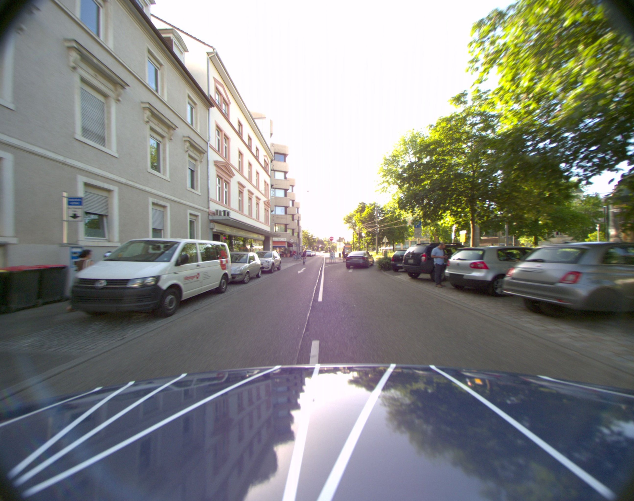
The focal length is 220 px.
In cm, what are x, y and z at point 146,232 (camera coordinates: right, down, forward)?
(-780, -92, 1013)

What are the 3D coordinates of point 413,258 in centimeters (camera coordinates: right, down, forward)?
(414, 25, 969)

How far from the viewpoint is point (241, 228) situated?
68.6 feet

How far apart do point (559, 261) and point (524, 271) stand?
996 millimetres

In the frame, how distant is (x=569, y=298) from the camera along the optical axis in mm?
3953

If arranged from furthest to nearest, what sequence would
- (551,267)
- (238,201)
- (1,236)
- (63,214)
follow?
(238,201) → (63,214) → (1,236) → (551,267)

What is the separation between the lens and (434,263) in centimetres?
837

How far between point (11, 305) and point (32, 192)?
3.15m

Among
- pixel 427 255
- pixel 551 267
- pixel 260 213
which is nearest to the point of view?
pixel 551 267

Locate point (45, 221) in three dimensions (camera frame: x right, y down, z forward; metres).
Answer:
(-7.93, -0.92, 6.47)

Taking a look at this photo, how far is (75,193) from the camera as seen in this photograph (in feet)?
23.8

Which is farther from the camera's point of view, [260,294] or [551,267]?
[260,294]

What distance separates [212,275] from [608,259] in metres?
9.40

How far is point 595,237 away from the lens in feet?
164

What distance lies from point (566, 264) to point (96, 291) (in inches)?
364

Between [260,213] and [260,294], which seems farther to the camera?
[260,213]

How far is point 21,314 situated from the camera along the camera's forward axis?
5.46 m

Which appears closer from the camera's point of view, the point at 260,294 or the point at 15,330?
the point at 15,330

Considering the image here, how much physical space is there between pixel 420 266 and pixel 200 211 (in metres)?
13.4

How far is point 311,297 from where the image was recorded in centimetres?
798

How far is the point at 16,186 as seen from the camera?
19.3 ft

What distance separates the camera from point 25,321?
518 centimetres

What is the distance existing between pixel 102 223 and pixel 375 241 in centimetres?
4942
